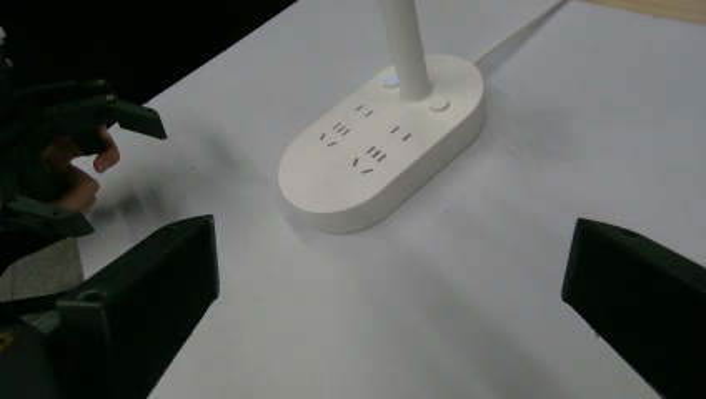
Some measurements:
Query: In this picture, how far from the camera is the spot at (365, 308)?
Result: 22.9 centimetres
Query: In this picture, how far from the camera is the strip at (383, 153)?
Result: 25.7 centimetres
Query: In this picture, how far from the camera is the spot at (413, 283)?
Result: 22.9 centimetres
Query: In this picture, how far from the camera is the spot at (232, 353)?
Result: 24.1 centimetres
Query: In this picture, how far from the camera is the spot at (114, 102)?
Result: 28.4 centimetres
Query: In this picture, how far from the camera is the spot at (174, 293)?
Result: 7.4 centimetres
